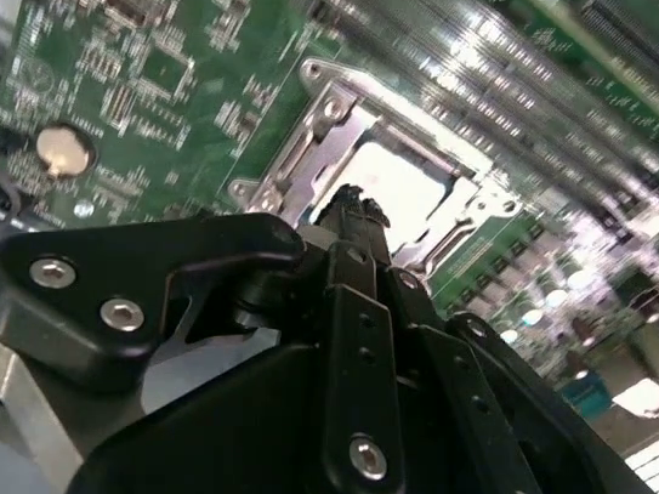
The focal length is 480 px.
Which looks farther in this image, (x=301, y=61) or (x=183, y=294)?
(x=301, y=61)

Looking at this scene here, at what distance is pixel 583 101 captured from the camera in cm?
17.1

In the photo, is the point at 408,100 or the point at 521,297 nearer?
the point at 408,100

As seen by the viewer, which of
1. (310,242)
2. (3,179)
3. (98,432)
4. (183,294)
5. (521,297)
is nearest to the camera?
(98,432)

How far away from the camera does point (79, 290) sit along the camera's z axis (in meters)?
0.069

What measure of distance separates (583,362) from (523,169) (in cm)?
10.9

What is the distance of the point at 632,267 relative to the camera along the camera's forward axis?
0.690 feet

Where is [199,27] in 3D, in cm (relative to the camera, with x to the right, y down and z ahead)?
(-4.5, -7.5, 16.4)

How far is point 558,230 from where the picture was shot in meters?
0.201

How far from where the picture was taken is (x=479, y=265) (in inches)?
8.35

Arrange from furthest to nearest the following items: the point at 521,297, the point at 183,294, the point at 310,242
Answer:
the point at 521,297
the point at 310,242
the point at 183,294

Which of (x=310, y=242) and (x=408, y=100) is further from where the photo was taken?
(x=408, y=100)

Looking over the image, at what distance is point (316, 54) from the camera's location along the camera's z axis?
0.548ft

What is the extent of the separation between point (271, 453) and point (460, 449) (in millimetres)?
30

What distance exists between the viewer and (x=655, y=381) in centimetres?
20.8

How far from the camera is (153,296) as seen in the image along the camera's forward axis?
7.5cm

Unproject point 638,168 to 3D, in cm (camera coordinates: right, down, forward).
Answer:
(11.7, -3.0, 18.3)

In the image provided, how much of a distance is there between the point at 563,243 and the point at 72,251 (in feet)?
0.624

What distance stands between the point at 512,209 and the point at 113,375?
170 mm

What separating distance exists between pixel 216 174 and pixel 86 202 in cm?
6.0

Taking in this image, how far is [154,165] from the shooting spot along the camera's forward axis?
192 millimetres

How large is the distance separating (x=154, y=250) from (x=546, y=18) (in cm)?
12.1

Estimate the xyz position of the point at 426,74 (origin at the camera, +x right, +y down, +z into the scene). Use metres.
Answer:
(0.034, -0.060, 0.168)
